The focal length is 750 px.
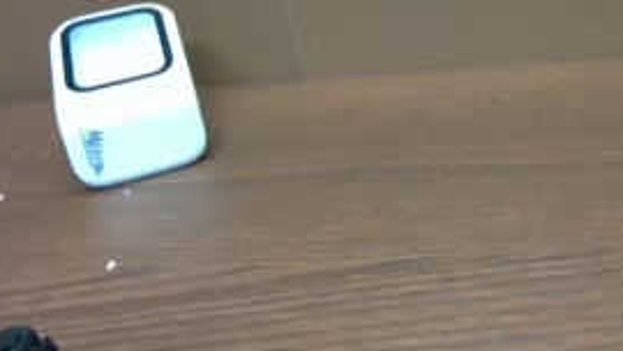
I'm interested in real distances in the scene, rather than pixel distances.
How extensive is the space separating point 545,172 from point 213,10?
326 mm

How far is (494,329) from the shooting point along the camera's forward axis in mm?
353

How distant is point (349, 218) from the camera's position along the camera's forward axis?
45.8 cm

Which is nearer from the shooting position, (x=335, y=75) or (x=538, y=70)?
(x=538, y=70)

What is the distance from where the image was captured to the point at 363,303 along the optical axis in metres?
0.390

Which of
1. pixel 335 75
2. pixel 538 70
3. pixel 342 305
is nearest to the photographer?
pixel 342 305

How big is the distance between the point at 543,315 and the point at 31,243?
31.9 centimetres

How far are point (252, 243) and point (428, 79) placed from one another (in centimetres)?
23.2

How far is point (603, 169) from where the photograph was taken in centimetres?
44.6

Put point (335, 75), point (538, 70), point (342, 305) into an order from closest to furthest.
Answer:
point (342, 305) → point (538, 70) → point (335, 75)

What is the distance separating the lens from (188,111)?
0.534 metres

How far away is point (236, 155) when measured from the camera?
0.554 m

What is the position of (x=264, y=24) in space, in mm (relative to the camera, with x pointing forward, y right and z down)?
(640, -38, -128)

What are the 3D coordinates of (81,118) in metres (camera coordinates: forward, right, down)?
(0.524, -0.147, -0.039)

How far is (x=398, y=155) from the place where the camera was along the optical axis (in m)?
0.509

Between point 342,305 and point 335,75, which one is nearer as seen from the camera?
point 342,305

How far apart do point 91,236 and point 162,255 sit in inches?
2.36

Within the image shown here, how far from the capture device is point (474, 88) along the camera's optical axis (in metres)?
0.576

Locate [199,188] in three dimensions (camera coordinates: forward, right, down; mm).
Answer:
(524, -71, 7)

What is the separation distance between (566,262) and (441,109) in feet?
0.656

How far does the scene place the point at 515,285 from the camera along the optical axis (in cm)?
37.6

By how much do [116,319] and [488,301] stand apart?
194 mm
